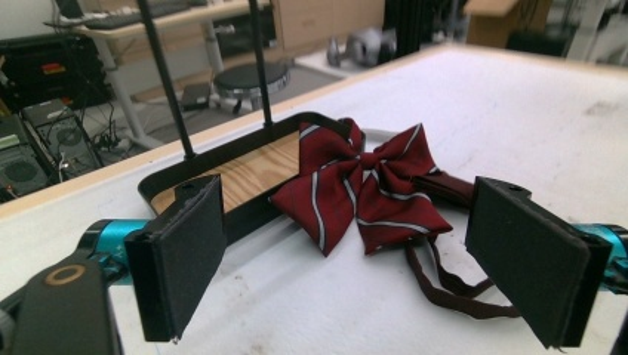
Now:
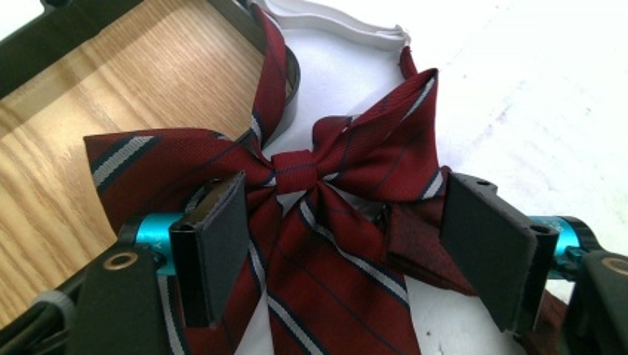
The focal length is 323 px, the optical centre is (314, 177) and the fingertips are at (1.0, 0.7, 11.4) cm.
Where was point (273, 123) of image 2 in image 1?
[357, 145]
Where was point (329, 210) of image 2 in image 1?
[386, 176]
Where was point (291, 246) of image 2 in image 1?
[369, 191]
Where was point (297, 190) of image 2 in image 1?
[370, 167]
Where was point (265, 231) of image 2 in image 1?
[356, 183]
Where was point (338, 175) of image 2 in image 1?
[387, 161]
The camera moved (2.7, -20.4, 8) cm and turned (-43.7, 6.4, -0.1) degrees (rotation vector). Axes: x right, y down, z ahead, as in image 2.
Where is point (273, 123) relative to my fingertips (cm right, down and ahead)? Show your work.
Same point in image 1: (357, 145)
Lens distortion: small
Corrected for the turn = (357, 145) rotated by (43.7, -6.4, 0.1) degrees = (332, -197)
Disparity in y = -197 − 123 = -320 px
Pixels from centre = -197 − 177 = -374 px
Depth = (focal length × move down − pixels from centre × move ahead) ÷ disparity = (323 × (-20.4) − (-374) × 8) ÷ (-320) = (-6589.2 − (-2992)) ÷ (-320) = -3597.2 ÷ (-320) = 11.2 cm
Right of the camera = (x − centre x) × depth ÷ focal length = (273 − 314) × 11.2 ÷ 323 = -1.4 cm
Down from the camera = (y − centre y) × depth ÷ focal length = (123 − 177) × 11.2 ÷ 323 = -1.9 cm
Offset = (right, down, depth) − fingertips = (-1.4, -1.9, 11.2) − (1.0, 0.7, 11.4) = (-2.4, -2.6, -0.2) cm
Between the fingers? no
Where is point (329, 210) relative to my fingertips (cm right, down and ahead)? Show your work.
Same point in image 1: (386, 176)
Lens distortion: small
Corrected for the turn = (386, 176) rotated by (43.7, -6.4, 0.1) degrees = (367, -130)
Disparity in y = -130 − 210 = -340 px
Pixels from centre = -130 − 177 = -307 px
Depth = (focal length × move down − pixels from centre × move ahead) ÷ disparity = (323 × (-20.4) − (-307) × 8) ÷ (-340) = (-6589.2 − (-2456)) ÷ (-340) = -4133.2 ÷ (-340) = 12.2 cm
Right of the camera = (x − centre x) × depth ÷ focal length = (329 − 314) × 12.2 ÷ 323 = 0.6 cm
Down from the camera = (y − centre y) × depth ÷ focal length = (210 − 177) × 12.2 ÷ 323 = 1.2 cm
Offset = (right, down, depth) − fingertips = (0.6, 1.2, 12.2) − (1.0, 0.7, 11.4) = (-0.4, 0.5, 0.8) cm
Between the fingers? maybe
